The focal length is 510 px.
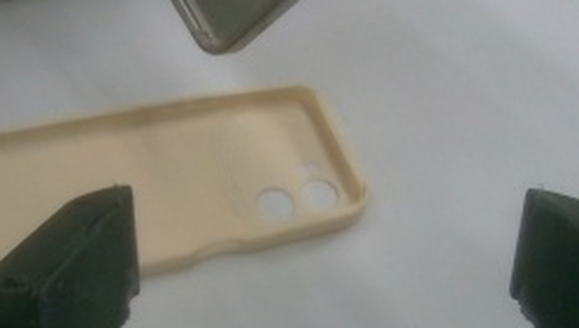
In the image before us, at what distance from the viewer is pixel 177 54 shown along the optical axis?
0.265 metres

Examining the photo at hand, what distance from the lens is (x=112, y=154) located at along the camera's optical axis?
22.1 cm

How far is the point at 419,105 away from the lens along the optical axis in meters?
0.262

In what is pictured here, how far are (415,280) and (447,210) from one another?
3.9cm

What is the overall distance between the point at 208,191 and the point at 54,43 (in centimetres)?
12.1

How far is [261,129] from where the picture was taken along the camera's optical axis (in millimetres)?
239

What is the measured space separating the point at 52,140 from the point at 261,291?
0.378 ft

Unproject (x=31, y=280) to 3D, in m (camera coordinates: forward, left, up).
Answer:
(0.066, 0.034, -0.015)

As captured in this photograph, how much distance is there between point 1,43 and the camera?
0.836ft

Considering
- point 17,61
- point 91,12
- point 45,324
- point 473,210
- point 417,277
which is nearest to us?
point 45,324

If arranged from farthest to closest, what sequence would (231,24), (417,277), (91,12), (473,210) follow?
(91,12)
(473,210)
(417,277)
(231,24)

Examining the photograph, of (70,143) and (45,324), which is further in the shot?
(70,143)

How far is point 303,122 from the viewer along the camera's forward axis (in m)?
0.245

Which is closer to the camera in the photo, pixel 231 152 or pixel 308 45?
pixel 231 152

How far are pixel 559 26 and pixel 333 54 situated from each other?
148 millimetres

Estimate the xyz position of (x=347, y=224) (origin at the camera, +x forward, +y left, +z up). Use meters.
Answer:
(0.213, -0.024, -0.025)

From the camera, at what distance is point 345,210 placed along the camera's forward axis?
0.693 ft

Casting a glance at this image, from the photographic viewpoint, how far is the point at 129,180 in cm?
21.5

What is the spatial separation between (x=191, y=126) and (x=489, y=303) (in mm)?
149

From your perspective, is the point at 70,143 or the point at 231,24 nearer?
the point at 231,24

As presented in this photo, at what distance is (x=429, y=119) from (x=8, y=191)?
7.70 inches

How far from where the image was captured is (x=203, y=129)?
235mm

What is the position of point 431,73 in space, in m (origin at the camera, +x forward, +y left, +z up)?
(0.277, -0.077, 0.049)
